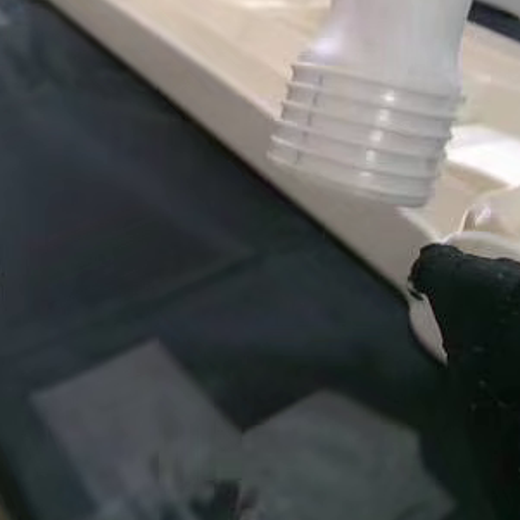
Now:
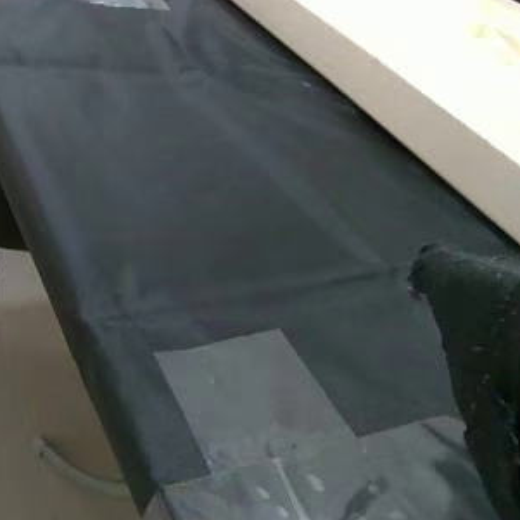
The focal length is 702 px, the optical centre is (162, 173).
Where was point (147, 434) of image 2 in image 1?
[31, 481]
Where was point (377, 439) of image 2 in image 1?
[260, 431]
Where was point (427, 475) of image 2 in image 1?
[311, 456]
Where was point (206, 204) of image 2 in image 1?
[68, 225]
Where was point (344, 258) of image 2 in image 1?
[211, 253]
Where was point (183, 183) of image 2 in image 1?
[43, 207]
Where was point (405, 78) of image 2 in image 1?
[249, 61]
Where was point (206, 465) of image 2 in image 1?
[94, 500]
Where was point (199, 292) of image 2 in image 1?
[70, 319]
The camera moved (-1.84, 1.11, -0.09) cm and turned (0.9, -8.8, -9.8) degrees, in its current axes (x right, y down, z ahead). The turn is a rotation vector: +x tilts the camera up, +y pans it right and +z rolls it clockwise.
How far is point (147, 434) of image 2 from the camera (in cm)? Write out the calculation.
Match in image 1: (31, 481)
Lens distortion: small
With the camera's turn undone = (31, 481) rotated by (-0.9, 8.8, 9.8) degrees = (89, 470)
Disparity in x = 89 − 147 = -58 px
Pixels from centre = 89 − 162 = -73 px
Depth = (focal length × move right − pixels from centre × move ahead) ÷ disparity = (702 × (-1.84) − (-73) × (-0.09)) ÷ (-58) = (-1291.68 − 6.57) ÷ (-58) = -1298.25 ÷ (-58) = 22.4 cm
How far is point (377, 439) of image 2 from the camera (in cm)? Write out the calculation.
Match in image 1: (260, 431)
Lens distortion: small
With the camera's turn undone = (260, 431) rotated by (-0.9, 8.8, 9.8) degrees = (325, 474)
Disparity in x = 325 − 377 = -52 px
Pixels from centre = 325 − 162 = 163 px
Depth = (focal length × move right − pixels from centre × move ahead) ÷ disparity = (702 × (-1.84) − 163 × (-0.09)) ÷ (-52) = (-1291.68 − (-14.67)) ÷ (-52) = -1277.01 ÷ (-52) = 24.6 cm
